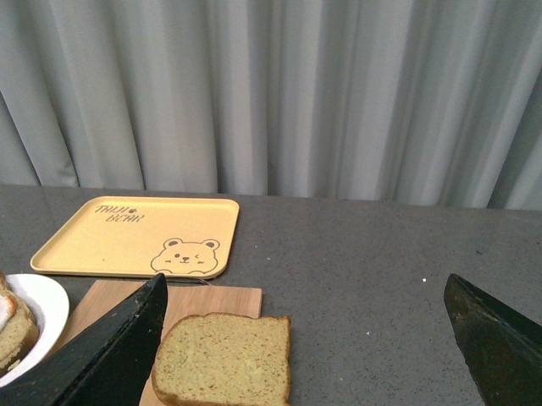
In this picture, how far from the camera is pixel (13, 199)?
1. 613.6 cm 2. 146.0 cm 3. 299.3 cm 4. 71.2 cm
4
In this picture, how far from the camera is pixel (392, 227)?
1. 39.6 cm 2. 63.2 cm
2
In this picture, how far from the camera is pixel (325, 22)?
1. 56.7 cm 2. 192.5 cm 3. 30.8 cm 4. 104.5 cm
1
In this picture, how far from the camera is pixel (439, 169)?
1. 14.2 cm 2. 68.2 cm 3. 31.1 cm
2
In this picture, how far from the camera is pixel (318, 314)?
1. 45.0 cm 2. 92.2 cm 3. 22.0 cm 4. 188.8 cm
1
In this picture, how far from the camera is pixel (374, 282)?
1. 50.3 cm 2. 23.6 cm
1
